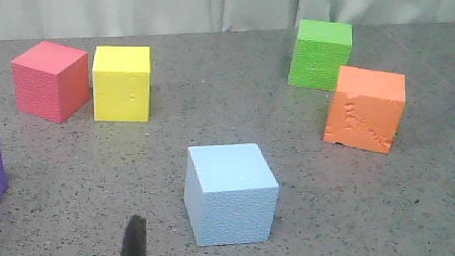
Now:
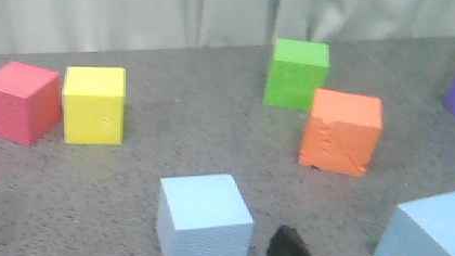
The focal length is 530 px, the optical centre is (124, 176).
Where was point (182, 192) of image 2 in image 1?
[209, 158]
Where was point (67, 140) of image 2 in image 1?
[96, 117]
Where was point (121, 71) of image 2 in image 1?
[148, 49]
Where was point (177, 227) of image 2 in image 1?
[204, 190]
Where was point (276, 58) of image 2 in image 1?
[300, 38]
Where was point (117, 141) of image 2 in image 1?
[144, 118]
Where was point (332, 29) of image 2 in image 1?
[355, 12]
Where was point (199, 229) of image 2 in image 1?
[227, 192]
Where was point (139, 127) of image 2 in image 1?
[165, 106]
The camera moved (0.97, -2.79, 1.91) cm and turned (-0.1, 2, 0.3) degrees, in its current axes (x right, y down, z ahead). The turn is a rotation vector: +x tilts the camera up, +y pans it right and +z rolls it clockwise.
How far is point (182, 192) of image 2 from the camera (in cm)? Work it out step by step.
In image 1: (209, 158)
Lens distortion: small
Without the rotation = (209, 158) rotated by (0.1, -2, -0.3) degrees = (190, 157)
Shift in y = 157 - 192 = -35 px
Pixels from centre = 157 - 176 = -19 px
Depth = (focal length * move down - pixels from centre * move ahead) / shift = (530 * (-2.79) - (-19) * 1.91) / (-35) = (-1478.7 - (-36.29)) / (-35) = -1442.41 / (-35) = 41.2 cm
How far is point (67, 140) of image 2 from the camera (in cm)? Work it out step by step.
In image 1: (96, 117)
Lens distortion: small
Without the rotation = (96, 117) rotated by (0.1, -2, -0.3) degrees = (77, 116)
Shift in y = 116 - 140 = -24 px
Pixels from centre = 116 - 176 = -60 px
Depth = (focal length * move down - pixels from centre * move ahead) / shift = (530 * (-2.79) - (-60) * 1.91) / (-24) = (-1478.7 - (-114.6)) / (-24) = -1364.1 / (-24) = 56.8 cm
